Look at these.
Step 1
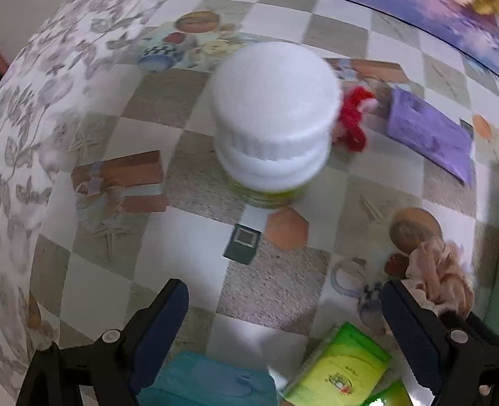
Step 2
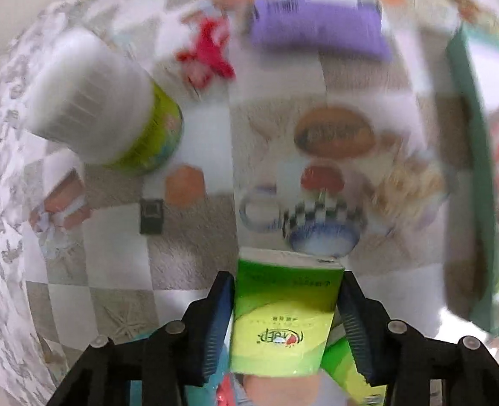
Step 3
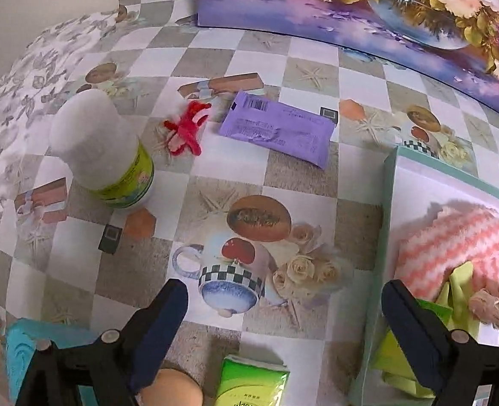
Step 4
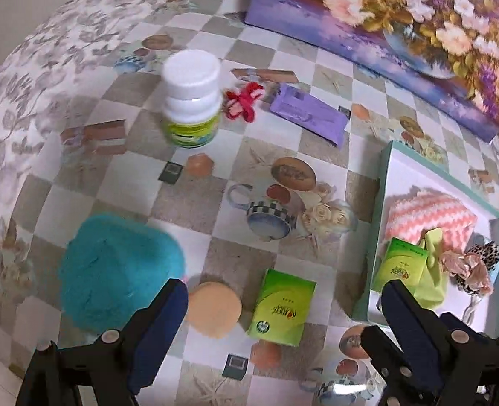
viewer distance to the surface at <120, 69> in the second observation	9.8 cm.
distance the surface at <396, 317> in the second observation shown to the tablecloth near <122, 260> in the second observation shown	19.7 cm.
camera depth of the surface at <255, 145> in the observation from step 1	9.2 cm.
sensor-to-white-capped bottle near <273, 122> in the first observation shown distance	8.7 cm.
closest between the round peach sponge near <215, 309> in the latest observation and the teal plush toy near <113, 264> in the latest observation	The teal plush toy.
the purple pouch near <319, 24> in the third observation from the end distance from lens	15.5 cm.
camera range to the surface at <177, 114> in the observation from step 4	21.8 cm.
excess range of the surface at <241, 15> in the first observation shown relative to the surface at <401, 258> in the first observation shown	6.6 cm.
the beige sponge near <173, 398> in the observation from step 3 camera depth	15.2 cm.
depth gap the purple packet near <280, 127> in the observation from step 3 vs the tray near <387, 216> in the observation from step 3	4.3 cm.
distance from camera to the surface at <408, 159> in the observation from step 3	22.0 cm.
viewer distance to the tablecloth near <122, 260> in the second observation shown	17.7 cm.
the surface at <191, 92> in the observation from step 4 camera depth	19.7 cm.
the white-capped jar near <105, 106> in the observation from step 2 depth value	9.4 cm.
